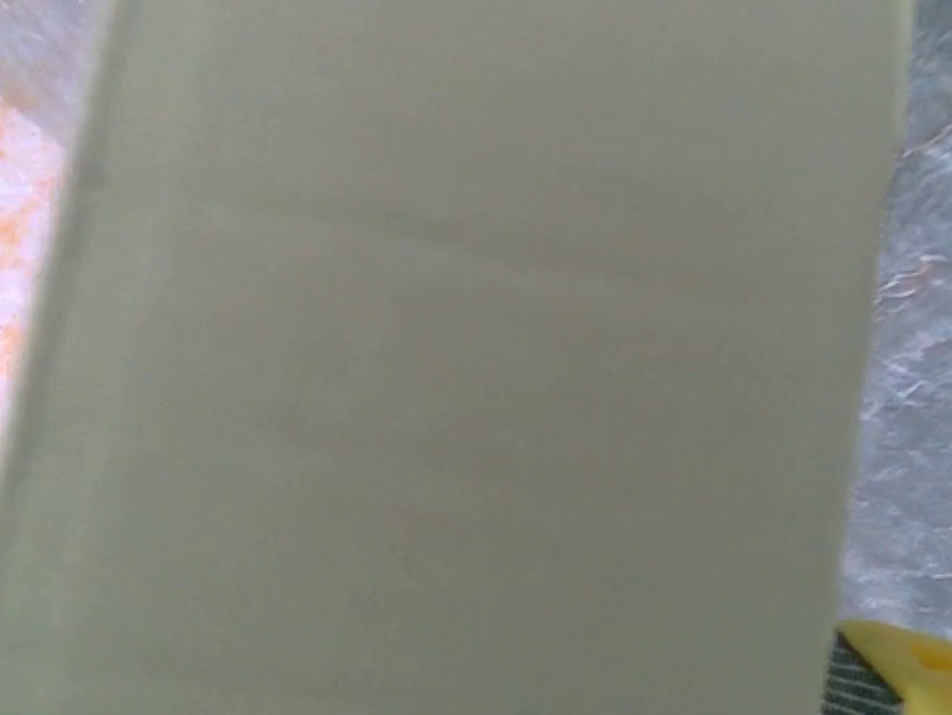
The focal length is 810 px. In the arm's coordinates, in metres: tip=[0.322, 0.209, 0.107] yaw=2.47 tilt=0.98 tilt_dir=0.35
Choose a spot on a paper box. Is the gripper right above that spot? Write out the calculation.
Paper box: pixel (457, 379)
Going straight down, the gripper lands at: (905, 130)
Gap right in the image ≈ -0.016 m
Gap up in the image ≈ 0.043 m (as if seen from straight overhead; perspective puts the point's pixel below the landing spot)
Image right, in the arm's axes = (cos(yaw), sin(yaw)) = (cos(2.47), sin(2.47)) = (-0.783, 0.622)
Image up, in the arm's axes = (-sin(yaw), cos(yaw)) = (-0.622, -0.783)
Move = gap right × image right + gap up × image up = -0.016 × (-0.783, 0.622) + 0.043 × (-0.622, -0.783) = (-0.014, -0.044) m
Goal = tip + move = (0.322, 0.209) + (-0.014, -0.044) = (0.308, 0.165) m
Distance to move = √((-0.014)² + (-0.044)²) = 0.046 m
Lined up (within 0.02 m)? 0.046 ≥ 0.02, so no
